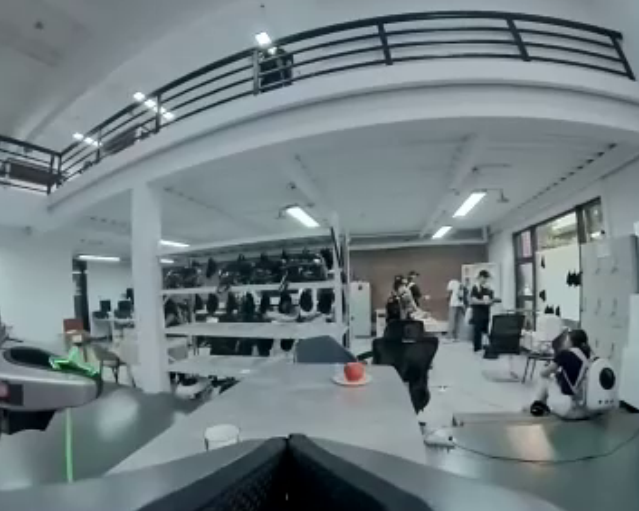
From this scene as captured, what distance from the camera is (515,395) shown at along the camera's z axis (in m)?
2.70

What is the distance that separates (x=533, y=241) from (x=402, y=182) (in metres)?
2.86

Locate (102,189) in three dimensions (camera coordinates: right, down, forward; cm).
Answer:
(-268.7, -93.9, 285.3)

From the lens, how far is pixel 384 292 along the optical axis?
5.71 meters

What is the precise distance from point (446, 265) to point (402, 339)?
158.77 inches

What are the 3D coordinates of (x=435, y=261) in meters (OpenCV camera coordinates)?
(2.369, 0.086, 5.488)

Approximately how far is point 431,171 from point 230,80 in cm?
267.5

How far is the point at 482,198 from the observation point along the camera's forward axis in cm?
350.9

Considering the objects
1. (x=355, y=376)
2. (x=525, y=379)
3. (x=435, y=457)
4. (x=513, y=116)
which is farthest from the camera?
(x=525, y=379)

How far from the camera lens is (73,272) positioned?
4378 millimetres

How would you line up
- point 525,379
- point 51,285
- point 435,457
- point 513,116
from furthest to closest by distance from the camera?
point 51,285 → point 525,379 → point 513,116 → point 435,457

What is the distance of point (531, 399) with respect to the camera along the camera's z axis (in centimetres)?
250.6

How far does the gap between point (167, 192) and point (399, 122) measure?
3.14 m

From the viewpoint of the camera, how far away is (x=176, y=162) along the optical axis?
99.94 inches

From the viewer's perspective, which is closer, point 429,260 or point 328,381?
point 328,381

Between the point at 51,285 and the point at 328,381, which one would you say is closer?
the point at 328,381

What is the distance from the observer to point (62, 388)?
14.6 cm

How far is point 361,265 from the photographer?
584.2cm

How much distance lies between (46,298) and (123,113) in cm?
373.8

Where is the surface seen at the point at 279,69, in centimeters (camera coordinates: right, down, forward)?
(-35.2, -186.7, 252.9)

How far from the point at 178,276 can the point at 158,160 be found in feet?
4.17

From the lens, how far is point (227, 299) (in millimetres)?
3020

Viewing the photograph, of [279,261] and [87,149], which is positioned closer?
[279,261]
